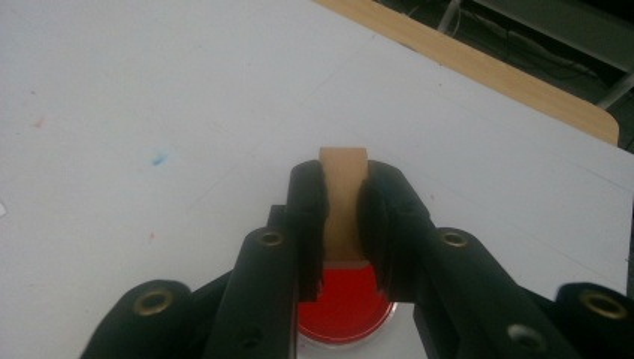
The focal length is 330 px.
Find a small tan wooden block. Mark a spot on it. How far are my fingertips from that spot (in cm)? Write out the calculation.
Where the fingertips would meet: at (342, 198), depth ≈ 11.2 cm
Small tan wooden block: at (343, 196), depth ≈ 9.6 cm
Ahead = object depth - fingertip depth = 9.6 - 11.2 = -1.6 cm
Right of the fingertips ≈ -0.1 cm
Down from the fingertips ≈ -0.1 cm
Distance = √(ahead² + right² + down²) = √((-1.6)² + (-0.1)² + (-0.1)²) = 1.6 cm
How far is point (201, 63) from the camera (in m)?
0.300
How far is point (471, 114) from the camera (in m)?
0.311
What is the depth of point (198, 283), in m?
0.192
